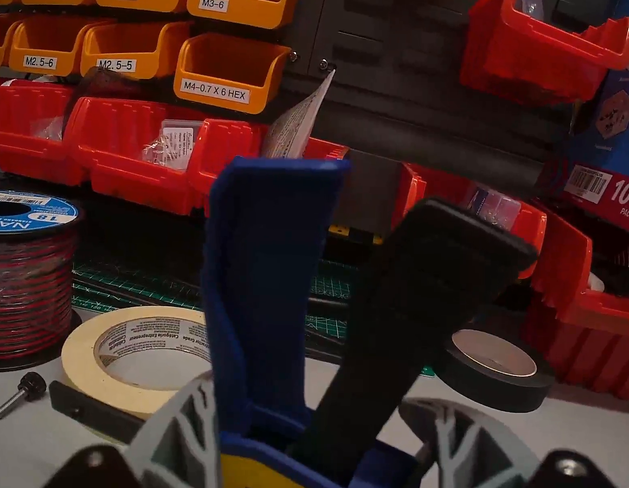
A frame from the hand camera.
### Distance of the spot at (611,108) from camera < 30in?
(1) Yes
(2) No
1

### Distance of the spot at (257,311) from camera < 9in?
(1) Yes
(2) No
1

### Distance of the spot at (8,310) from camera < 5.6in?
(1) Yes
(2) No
2

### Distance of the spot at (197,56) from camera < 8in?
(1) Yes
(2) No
2

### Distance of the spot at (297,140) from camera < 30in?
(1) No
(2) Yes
2

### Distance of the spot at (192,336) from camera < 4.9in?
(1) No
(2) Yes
1

